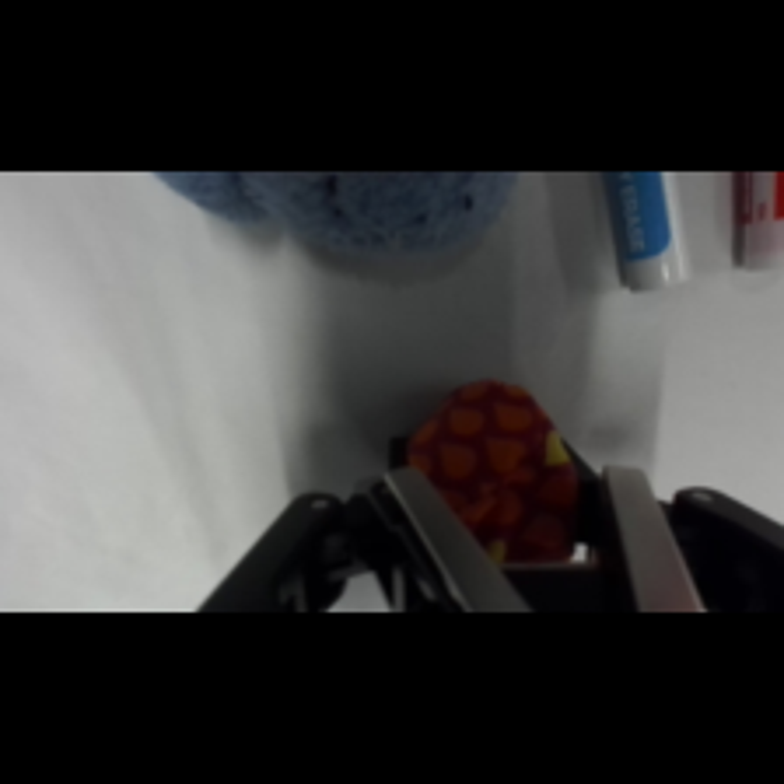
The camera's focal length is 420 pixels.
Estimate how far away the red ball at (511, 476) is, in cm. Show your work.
Physical span ≈ 5.3 cm
Opposite edges: (446, 404), (573, 544)
Span in the image = √((573 - 446)² + (544 - 404)²) = 189 px
Distance = focal length × physical span / span in the image = 420 × 5.3 / 189 = 11.8 cm
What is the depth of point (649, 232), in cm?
13.6
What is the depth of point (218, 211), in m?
0.11
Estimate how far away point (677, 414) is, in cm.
16.4
